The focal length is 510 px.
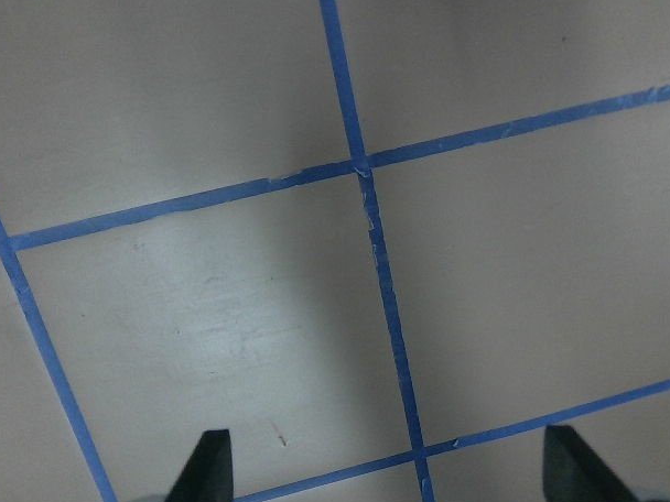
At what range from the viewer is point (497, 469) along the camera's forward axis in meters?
0.426

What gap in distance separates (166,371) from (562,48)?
35.4 centimetres

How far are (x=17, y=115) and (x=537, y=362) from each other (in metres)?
0.404

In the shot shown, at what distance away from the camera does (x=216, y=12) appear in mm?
312

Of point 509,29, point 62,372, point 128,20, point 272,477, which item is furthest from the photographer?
point 272,477

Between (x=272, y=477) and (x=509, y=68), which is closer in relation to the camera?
(x=509, y=68)

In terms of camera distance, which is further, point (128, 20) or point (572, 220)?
point (572, 220)

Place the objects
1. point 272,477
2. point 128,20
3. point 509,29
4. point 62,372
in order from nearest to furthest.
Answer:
1. point 128,20
2. point 509,29
3. point 62,372
4. point 272,477

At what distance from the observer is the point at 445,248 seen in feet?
1.210

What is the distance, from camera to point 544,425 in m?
0.419

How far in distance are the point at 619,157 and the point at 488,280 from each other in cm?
12.8

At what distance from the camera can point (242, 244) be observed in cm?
35.2

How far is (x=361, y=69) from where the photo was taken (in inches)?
12.99

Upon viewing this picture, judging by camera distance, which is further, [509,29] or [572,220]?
[572,220]

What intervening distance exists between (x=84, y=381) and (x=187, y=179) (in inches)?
6.47

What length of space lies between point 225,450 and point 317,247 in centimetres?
22.9

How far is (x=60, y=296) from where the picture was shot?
0.348m

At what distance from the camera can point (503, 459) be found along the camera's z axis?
16.67 inches

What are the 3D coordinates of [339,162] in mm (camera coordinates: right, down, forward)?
(3, -60, 344)

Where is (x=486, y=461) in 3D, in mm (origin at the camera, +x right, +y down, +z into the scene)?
(126, 176, 422)

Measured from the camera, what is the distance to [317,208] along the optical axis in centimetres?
35.1

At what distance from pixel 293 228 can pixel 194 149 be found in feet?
0.271

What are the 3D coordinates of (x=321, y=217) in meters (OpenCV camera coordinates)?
(-0.009, -0.023, 0.353)
